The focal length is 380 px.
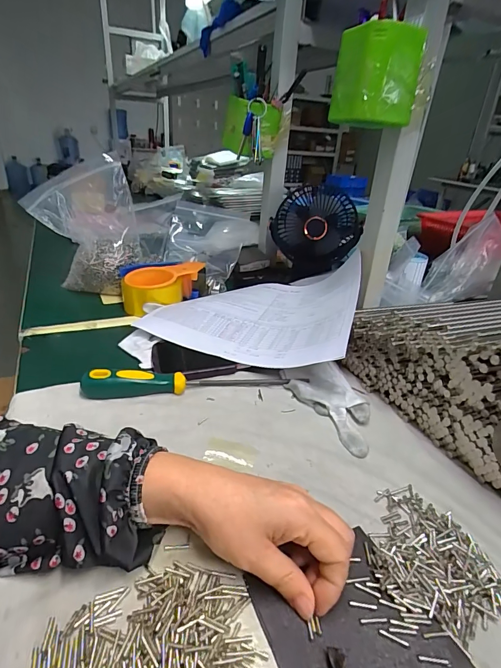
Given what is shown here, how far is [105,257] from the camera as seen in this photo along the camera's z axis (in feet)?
2.02

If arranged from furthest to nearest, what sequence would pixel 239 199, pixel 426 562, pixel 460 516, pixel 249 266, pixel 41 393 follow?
pixel 239 199
pixel 249 266
pixel 41 393
pixel 460 516
pixel 426 562

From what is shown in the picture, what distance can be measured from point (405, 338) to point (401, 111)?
0.782 ft

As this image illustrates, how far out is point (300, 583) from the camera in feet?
0.79

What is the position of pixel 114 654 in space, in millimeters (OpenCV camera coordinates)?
(-76, 178, 213)

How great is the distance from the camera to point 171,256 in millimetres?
742

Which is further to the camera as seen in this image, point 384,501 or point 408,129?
point 408,129

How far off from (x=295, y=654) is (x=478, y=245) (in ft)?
2.03

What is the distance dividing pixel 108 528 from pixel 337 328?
12.02 inches

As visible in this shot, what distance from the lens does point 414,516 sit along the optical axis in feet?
1.02

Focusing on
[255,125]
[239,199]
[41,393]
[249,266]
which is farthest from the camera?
[239,199]

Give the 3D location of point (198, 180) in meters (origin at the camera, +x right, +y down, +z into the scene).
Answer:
(-0.244, -0.716, 1.776)

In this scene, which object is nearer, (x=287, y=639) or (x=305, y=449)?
(x=287, y=639)

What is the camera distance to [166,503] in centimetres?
25.1

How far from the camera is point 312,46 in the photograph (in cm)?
62.7

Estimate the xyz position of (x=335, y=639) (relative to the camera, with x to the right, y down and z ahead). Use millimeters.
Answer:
(51, 183, 229)

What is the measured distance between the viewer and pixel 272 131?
648 mm

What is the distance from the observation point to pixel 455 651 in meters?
0.23

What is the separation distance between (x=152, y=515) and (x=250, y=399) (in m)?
0.19

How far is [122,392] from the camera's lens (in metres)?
0.41

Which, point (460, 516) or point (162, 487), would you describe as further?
point (460, 516)

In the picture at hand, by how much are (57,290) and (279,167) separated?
0.68 metres

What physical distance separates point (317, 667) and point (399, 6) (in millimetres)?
581
